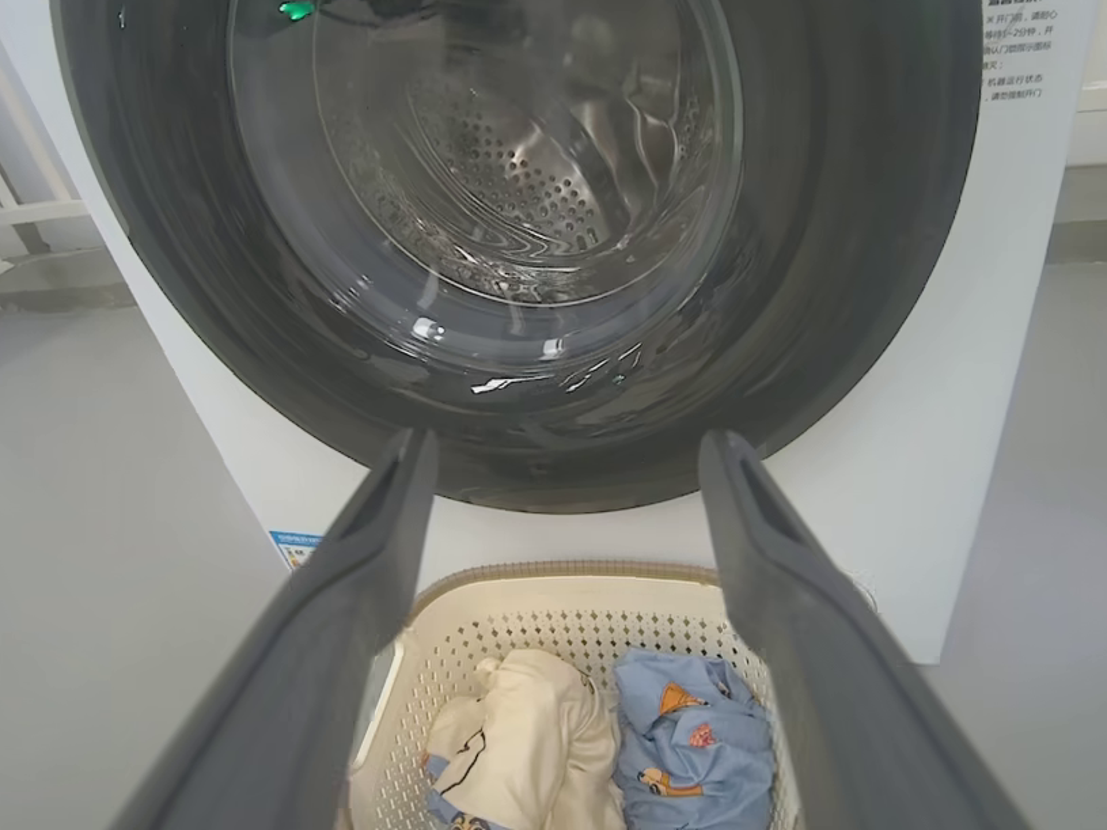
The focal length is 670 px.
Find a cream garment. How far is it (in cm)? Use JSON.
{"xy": [522, 739], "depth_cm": 44.7}
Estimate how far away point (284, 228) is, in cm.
44.0
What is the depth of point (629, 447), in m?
0.420
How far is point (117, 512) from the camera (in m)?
0.932
